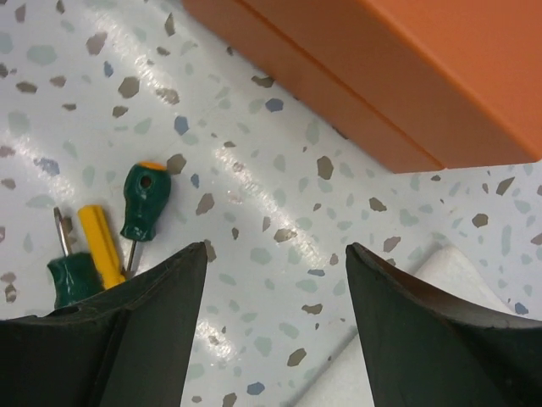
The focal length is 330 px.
To slide the green handle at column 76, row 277 away from the centre of the photo, which side of it should I push, left or right? -> right
If this photo were printed and then turned round through a half circle, which side would the orange box at column 432, row 84 be on, right or left? -> left
In which direction, right or left, would the green handle travel across the frame if it were taken away from the middle? -> left
For someone behind the camera facing the same way, is the orange box at column 432, row 84 on their right-hand side? -> yes
